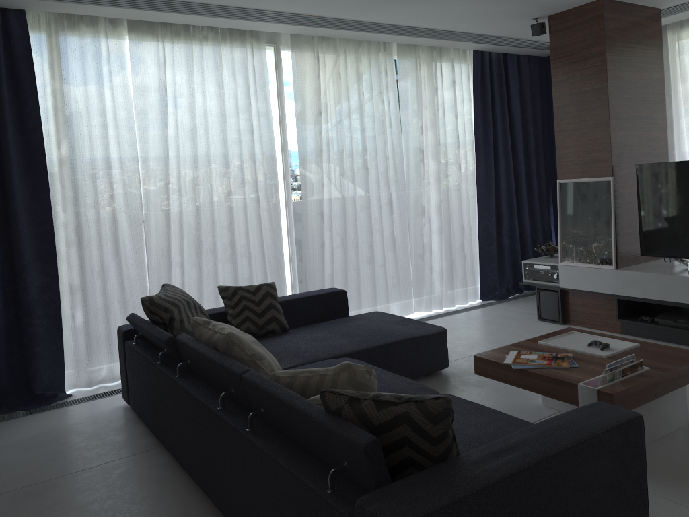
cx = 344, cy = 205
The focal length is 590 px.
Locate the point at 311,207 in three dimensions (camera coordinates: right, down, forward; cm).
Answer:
(-28, 1, 506)

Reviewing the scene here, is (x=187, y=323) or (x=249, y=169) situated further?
(x=249, y=169)

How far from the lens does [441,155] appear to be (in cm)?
584

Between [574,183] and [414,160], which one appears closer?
[574,183]

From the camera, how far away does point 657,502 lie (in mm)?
2253

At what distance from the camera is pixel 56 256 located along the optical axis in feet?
13.1

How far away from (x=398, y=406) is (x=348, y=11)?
334cm

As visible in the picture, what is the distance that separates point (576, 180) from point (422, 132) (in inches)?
58.7

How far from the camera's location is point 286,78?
203 inches

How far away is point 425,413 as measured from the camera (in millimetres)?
1614

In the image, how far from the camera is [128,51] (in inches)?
172

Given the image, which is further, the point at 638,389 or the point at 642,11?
the point at 642,11

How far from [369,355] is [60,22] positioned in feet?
9.86

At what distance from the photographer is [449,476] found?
5.05 feet

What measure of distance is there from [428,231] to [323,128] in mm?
1471

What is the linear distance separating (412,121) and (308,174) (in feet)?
4.10

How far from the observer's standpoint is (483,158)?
20.1 feet

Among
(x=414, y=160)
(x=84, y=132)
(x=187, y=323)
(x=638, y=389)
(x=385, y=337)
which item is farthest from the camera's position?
(x=414, y=160)

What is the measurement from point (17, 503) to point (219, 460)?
103cm

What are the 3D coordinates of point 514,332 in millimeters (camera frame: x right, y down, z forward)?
(1379, 1028, 4823)

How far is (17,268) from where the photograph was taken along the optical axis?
12.5 feet

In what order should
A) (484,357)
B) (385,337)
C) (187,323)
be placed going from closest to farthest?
(484,357), (187,323), (385,337)

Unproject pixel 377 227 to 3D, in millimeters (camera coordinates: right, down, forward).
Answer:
(303, 198, 5406)
